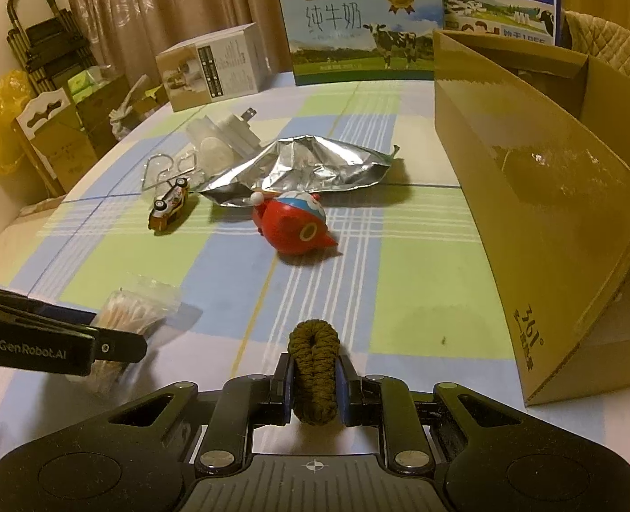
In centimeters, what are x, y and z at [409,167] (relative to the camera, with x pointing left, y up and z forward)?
(-9.3, 8.8, 31.3)

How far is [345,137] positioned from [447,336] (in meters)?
0.274

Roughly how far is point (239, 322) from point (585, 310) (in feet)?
0.624

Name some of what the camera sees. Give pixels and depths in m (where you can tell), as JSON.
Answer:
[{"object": "checked desk", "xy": [421, 259], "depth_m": 0.225}, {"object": "cardboard box", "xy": [538, 225], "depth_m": 0.131}, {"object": "folded trolley", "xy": [48, 52]}]

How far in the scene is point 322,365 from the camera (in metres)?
0.131

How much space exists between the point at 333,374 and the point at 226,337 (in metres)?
0.097

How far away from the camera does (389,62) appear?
19.93 inches

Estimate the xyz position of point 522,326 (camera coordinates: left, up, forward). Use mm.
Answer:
(-112, -36, 152)

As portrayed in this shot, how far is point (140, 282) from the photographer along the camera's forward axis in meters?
0.220

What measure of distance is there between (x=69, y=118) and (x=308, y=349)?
4.091 ft

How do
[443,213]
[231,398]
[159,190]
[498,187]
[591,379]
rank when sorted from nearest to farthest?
[231,398], [591,379], [498,187], [443,213], [159,190]

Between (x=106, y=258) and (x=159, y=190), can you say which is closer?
(x=106, y=258)

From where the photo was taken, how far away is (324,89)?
52.7cm

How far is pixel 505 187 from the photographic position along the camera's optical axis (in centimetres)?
16.9

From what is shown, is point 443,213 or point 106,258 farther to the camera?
point 106,258

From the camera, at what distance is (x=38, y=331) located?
10.3 centimetres

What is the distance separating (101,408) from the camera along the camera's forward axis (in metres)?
0.170

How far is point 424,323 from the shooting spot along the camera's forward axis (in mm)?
187
